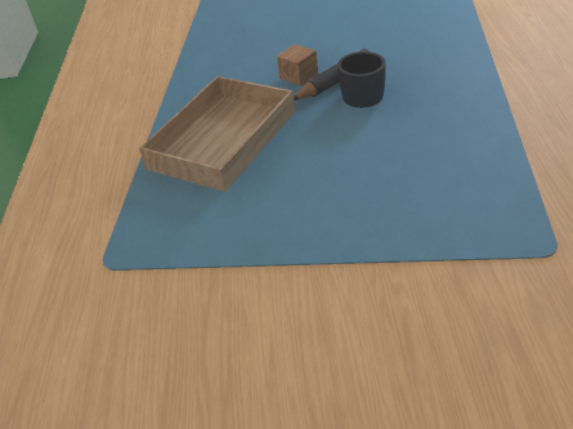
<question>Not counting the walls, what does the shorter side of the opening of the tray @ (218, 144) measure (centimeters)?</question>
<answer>approximately 9 cm</answer>
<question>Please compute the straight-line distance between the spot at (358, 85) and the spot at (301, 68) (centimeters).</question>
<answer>approximately 8 cm</answer>
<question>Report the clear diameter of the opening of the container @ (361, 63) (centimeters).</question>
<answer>approximately 4 cm</answer>
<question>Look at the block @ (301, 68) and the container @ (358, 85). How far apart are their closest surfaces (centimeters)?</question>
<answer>approximately 4 cm</answer>
